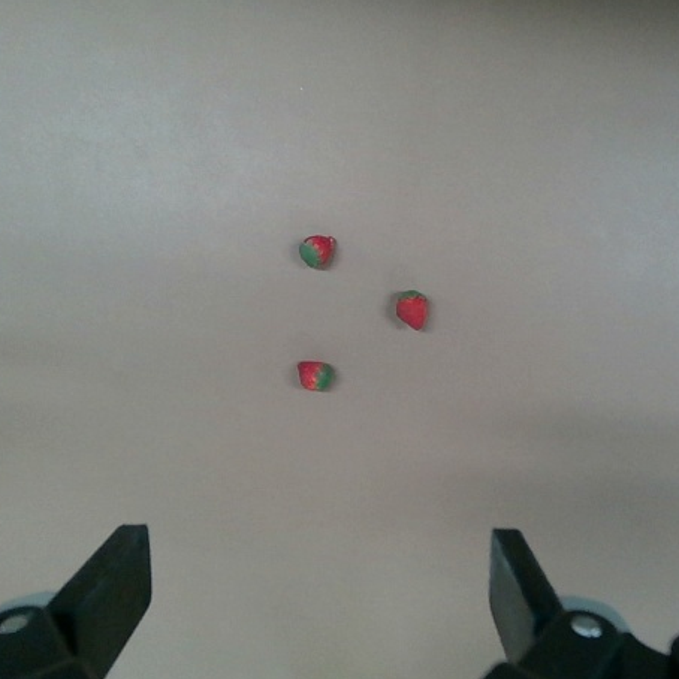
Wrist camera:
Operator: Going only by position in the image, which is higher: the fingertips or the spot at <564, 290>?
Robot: The spot at <564, 290>.
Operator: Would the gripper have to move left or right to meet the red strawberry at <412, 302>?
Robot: Right.
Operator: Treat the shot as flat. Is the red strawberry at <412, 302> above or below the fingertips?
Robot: Above.
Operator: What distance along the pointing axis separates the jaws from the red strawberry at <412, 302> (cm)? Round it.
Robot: ~42cm.
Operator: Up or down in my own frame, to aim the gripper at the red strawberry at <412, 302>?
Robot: Up.
